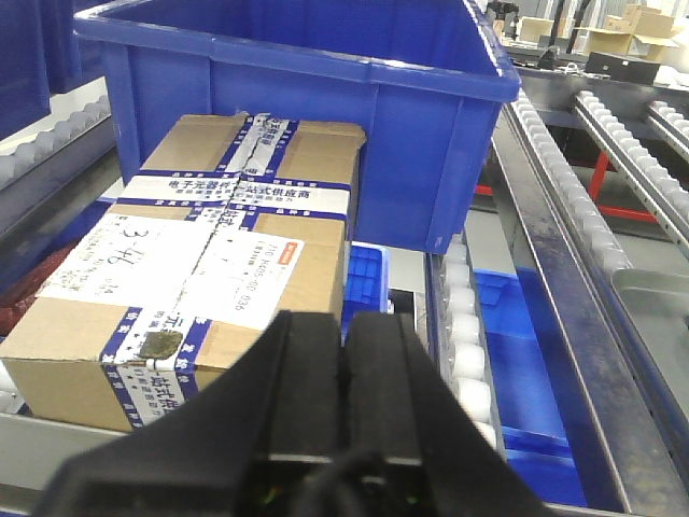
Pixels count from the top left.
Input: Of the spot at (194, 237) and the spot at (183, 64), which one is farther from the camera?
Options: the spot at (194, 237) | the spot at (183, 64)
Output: the spot at (183, 64)
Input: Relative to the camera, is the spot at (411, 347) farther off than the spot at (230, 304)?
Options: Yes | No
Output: No
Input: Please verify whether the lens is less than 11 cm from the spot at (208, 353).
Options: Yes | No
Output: No
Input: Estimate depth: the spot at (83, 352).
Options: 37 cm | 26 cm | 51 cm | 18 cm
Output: 26 cm
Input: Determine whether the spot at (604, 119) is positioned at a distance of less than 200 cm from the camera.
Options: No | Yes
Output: Yes
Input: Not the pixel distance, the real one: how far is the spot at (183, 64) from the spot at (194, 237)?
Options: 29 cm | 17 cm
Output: 17 cm
